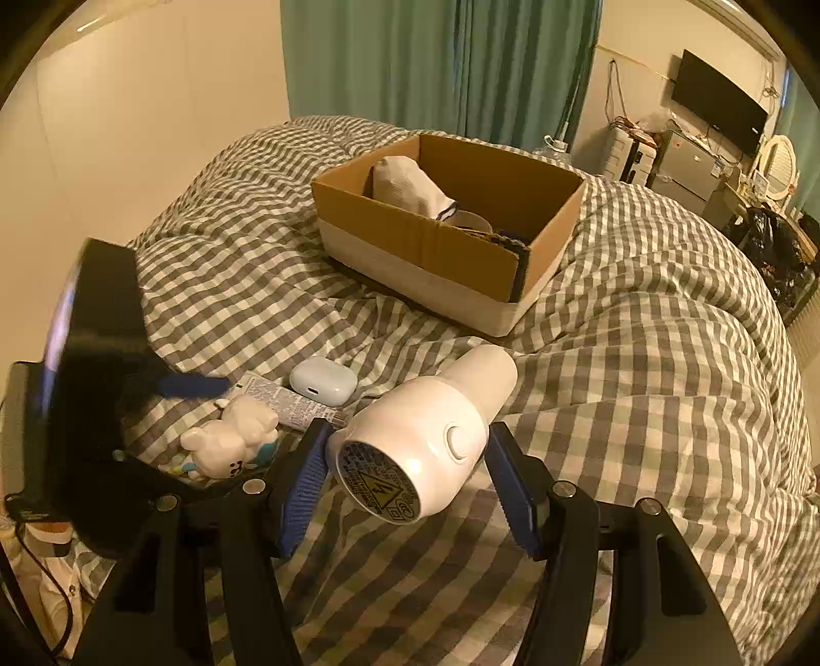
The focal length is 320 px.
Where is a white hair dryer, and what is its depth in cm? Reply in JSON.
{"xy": [408, 452], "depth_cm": 8.2}
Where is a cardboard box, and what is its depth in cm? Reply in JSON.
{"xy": [482, 281], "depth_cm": 23.0}
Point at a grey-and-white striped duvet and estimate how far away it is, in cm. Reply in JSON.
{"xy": [659, 382], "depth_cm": 14.8}
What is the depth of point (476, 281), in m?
0.233
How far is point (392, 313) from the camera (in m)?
0.296
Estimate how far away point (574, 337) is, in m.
0.231
